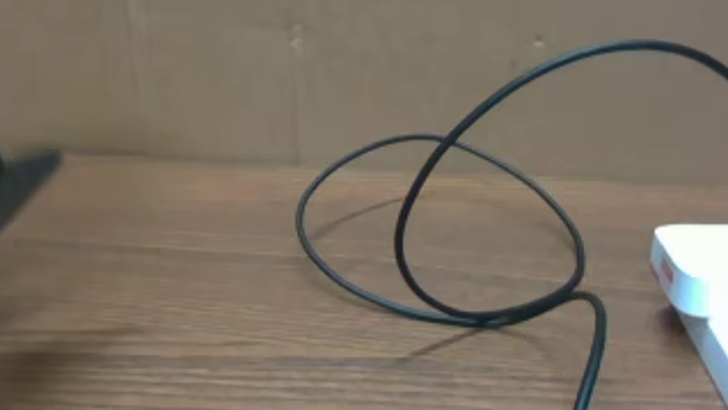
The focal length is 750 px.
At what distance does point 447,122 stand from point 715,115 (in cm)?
19.7

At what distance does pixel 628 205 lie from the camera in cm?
56.5

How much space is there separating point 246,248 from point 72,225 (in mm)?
147

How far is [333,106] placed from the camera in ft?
2.05

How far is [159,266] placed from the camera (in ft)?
1.63

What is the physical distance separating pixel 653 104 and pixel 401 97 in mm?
191

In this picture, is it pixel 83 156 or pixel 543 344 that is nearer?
pixel 543 344

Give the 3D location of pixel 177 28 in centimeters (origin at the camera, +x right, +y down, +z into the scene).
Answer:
(-15.9, -15.0, 62.0)

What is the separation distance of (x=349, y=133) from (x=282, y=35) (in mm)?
99

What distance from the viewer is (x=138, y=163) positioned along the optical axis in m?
0.66

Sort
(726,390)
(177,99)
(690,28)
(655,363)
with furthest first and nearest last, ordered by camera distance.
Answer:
1. (177,99)
2. (690,28)
3. (655,363)
4. (726,390)

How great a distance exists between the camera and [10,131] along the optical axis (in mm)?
704

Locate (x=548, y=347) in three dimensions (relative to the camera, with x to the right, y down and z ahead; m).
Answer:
(0.099, 0.077, 0.415)

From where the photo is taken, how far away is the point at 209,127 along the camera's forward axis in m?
0.66

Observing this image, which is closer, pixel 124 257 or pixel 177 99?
pixel 124 257

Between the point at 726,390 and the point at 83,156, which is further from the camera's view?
the point at 83,156

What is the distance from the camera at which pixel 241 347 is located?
417 mm

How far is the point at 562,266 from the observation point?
489 mm

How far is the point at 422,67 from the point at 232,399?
32.4 centimetres

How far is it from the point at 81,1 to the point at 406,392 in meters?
0.45

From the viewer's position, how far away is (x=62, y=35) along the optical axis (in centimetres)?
64.4

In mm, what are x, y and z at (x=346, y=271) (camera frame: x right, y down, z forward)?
(-12, 43, 487)

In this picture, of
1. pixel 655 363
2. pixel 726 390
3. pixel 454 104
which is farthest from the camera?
pixel 454 104
